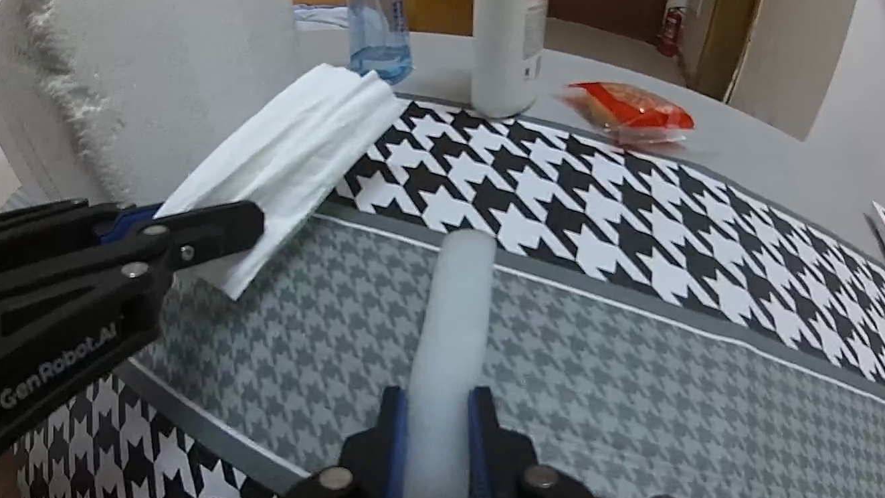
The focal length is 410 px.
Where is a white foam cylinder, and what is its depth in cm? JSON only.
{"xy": [452, 321], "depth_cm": 13.9}
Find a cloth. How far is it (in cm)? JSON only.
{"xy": [702, 373], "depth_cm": 13.4}
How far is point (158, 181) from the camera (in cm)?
16.4
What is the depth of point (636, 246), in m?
0.17
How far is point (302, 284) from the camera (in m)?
0.16
